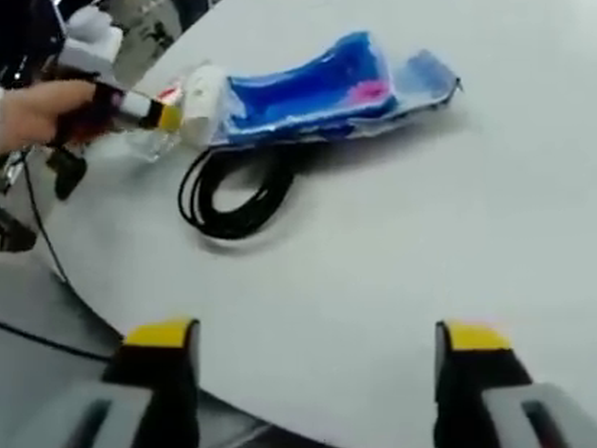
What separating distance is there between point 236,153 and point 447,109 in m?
0.20

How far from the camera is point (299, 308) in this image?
186 millimetres

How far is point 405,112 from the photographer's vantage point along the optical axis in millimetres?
199

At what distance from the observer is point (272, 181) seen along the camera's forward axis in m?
0.23

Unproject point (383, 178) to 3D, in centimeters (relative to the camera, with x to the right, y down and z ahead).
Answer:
(6.1, -3.2, 20.7)

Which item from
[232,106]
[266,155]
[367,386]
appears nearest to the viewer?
[367,386]

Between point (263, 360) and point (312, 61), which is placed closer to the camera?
point (263, 360)

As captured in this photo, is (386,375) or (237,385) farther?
(237,385)

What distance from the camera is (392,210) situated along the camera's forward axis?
19.2 centimetres

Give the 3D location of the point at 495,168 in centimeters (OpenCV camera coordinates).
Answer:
(13.4, -3.5, 17.2)

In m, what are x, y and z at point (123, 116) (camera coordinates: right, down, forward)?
(-0.191, -0.110, 0.273)

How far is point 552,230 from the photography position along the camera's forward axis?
0.14 meters

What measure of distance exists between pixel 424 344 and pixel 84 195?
1.744 feet

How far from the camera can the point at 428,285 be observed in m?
0.16

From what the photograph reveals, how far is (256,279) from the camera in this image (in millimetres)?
210

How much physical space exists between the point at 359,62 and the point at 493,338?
0.700 ft

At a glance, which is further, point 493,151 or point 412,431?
point 493,151

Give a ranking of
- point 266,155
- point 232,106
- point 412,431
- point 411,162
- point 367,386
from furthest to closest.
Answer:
1. point 266,155
2. point 232,106
3. point 411,162
4. point 367,386
5. point 412,431

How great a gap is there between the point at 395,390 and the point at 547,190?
0.16 m

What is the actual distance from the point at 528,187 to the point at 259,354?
205 mm

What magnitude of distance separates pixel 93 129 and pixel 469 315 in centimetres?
38.7

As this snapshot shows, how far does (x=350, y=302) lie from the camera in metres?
0.17

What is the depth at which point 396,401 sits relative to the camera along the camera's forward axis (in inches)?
5.32
